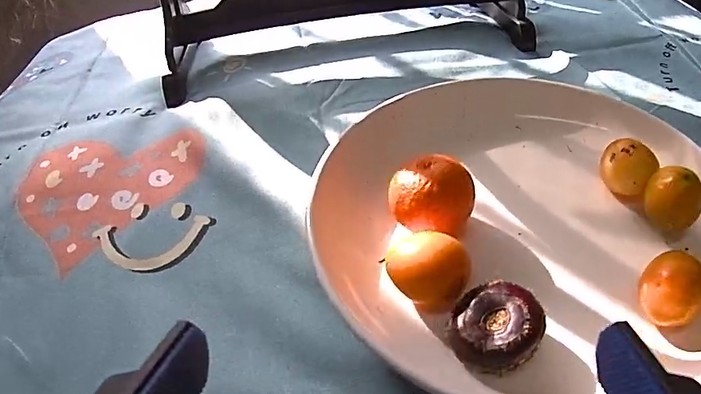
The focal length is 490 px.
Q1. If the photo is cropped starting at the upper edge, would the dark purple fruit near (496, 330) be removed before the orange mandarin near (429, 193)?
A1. No.

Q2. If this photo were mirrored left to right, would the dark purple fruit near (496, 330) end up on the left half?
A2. Yes.

